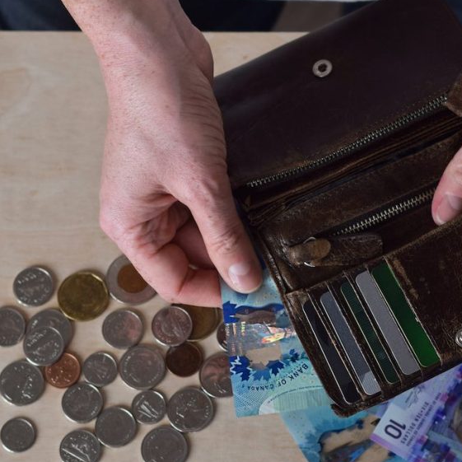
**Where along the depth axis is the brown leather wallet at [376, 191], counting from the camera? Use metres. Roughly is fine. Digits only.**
0.52

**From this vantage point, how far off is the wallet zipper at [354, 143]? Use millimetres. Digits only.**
521

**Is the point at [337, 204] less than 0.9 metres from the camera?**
Yes.

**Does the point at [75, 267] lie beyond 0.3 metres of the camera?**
Yes.

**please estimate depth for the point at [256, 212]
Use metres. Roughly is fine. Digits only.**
0.52

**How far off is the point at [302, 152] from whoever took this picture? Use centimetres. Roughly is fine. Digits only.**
52

